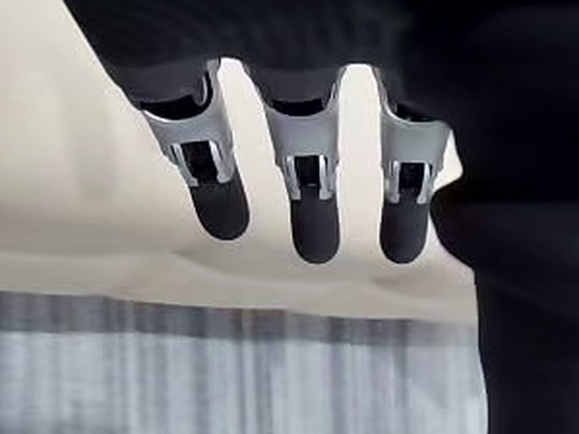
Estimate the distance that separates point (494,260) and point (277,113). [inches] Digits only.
3.5
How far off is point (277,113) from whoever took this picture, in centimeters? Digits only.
14.4
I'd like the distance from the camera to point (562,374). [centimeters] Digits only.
6.4
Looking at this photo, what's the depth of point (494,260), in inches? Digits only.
2.5
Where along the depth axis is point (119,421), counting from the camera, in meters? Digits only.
0.564
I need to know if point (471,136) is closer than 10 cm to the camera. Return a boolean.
True
